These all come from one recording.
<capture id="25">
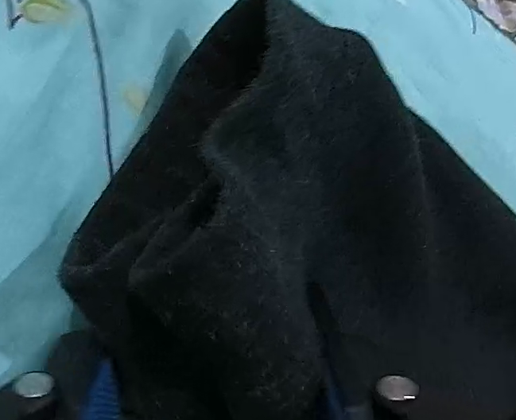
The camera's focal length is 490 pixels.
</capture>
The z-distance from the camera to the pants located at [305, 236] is 119 millimeters.
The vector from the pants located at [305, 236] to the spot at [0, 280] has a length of 72 millimeters.
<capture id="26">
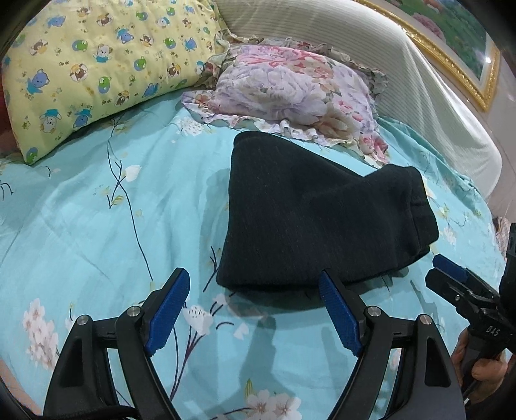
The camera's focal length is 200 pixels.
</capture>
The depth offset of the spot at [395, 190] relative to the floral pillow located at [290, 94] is -157 millimeters.
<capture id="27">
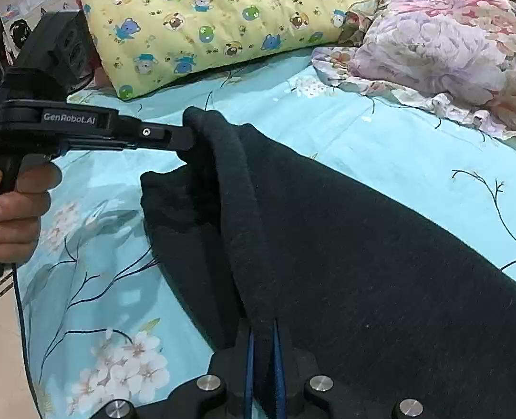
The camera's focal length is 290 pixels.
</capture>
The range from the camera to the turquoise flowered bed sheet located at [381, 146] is 265 millimeters.
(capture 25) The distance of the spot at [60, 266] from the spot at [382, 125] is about 95 millimeters.
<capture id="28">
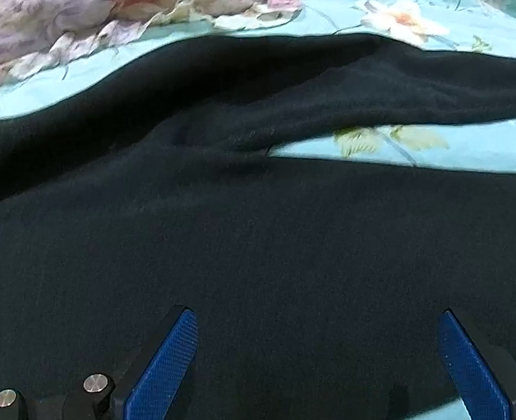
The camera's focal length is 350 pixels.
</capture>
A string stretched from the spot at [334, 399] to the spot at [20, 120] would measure 248 millimeters.
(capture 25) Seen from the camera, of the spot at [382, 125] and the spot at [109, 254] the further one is the spot at [382, 125].
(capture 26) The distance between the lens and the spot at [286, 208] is 147 millimeters.
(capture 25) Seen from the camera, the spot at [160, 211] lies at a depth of 111 millimeters.
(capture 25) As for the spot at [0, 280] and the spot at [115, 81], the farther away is the spot at [115, 81].
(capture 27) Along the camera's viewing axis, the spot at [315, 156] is 270 millimeters out.
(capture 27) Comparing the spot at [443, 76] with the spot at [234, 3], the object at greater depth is the spot at [234, 3].
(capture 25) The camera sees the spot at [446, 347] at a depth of 146 millimeters.
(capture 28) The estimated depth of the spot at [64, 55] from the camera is 308 millimeters.
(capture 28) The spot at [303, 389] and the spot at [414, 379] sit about 50 millimeters from each other.
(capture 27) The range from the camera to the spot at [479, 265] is 134 millimeters.
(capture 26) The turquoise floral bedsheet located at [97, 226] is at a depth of 155 millimeters.
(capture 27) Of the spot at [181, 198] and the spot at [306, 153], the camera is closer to the spot at [181, 198].
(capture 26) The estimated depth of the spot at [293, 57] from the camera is 328 millimeters.
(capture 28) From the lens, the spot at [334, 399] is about 131 millimeters away.
